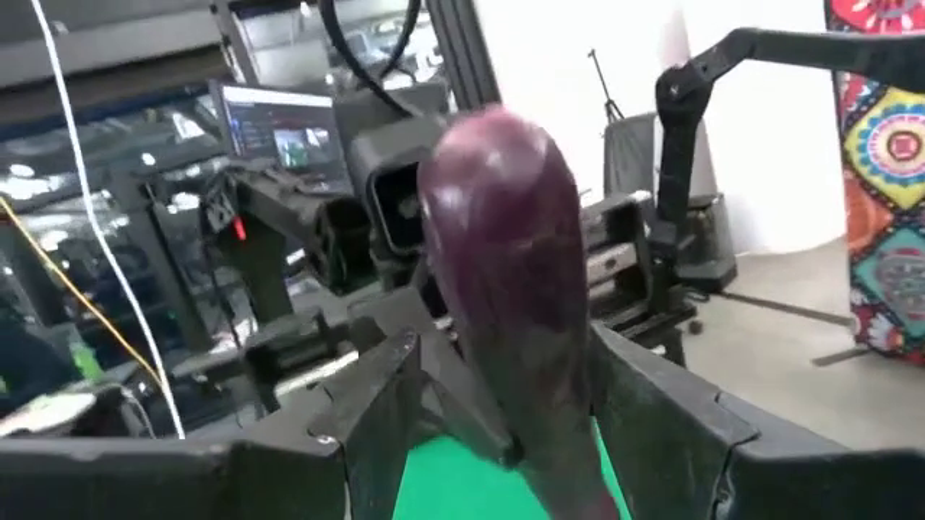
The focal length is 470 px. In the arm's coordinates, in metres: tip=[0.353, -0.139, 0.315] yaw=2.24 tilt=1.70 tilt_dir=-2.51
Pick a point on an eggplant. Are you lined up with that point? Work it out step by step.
Eggplant: at (505, 230)
Going straight down, the gripper lands at: (509, 346)
Error right in the image: about 0.006 m
Error up in the image: about -0.002 m
Image right, in the arm's axes = (cos(yaw), sin(yaw)) = (cos(2.24), sin(2.24)) = (-0.620, 0.784)
Image up, in the arm's axes = (-sin(yaw), cos(yaw)) = (-0.784, -0.620)
Move = error right * image right + error up * image up = 0.006 * (-0.620, 0.784) + (-0.002) * (-0.784, -0.620) = (-0.002, 0.006) m
Goal = tip + move = (0.353, -0.139) + (-0.002, 0.006) = (0.351, -0.133) m
Distance to move = sqrt((-0.002)^2 + 0.006^2) = 0.006 m
Lined up (within 0.02 m)? 0.006 < 0.02, so yes
